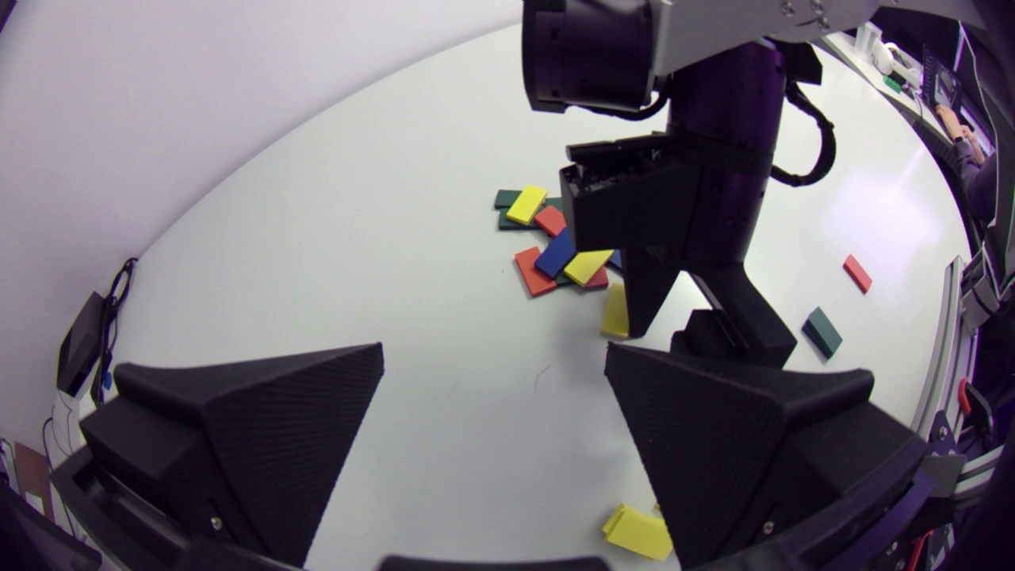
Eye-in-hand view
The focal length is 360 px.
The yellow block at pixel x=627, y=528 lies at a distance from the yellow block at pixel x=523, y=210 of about 26.4cm.
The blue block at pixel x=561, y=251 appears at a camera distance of 28.6cm.
